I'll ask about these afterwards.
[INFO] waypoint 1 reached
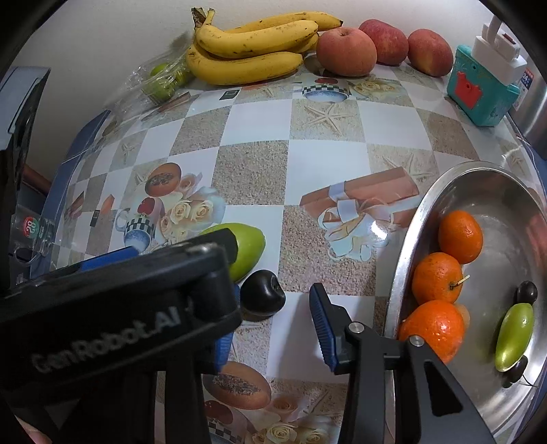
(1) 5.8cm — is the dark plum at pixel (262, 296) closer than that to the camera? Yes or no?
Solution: no
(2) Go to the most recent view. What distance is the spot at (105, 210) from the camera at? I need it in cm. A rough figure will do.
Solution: ~21cm
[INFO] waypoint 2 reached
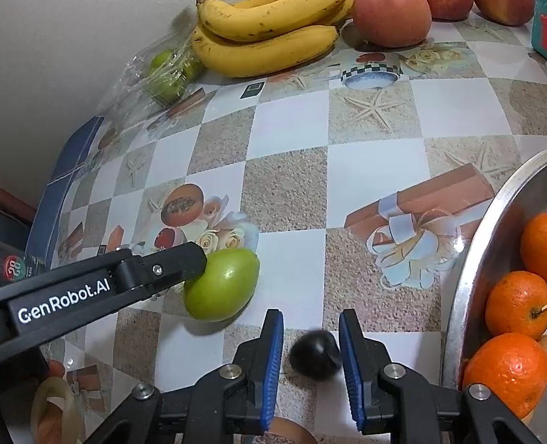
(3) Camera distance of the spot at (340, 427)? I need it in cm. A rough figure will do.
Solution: ~12cm
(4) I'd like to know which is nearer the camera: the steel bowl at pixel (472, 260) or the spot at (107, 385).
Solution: the steel bowl at pixel (472, 260)
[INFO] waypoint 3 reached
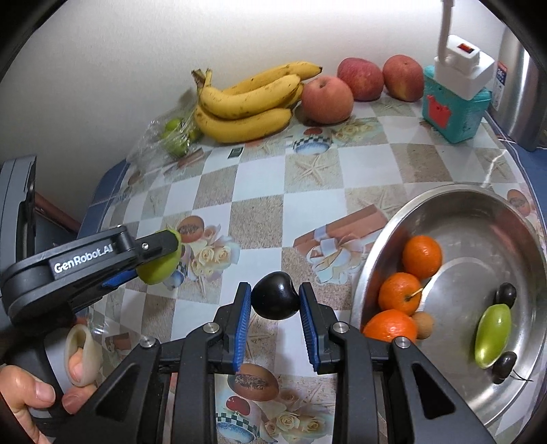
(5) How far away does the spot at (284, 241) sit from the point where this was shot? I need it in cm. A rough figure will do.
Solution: ~21cm
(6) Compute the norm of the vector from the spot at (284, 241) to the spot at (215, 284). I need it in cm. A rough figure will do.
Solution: ~9cm
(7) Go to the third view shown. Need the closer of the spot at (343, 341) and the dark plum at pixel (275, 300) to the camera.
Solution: the spot at (343, 341)
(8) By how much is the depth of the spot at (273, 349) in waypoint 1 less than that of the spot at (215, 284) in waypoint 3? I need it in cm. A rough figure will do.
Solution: 10cm
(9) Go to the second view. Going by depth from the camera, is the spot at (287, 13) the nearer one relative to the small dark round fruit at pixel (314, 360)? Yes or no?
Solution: no
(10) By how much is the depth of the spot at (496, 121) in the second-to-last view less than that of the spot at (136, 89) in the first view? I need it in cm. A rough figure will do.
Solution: 7cm
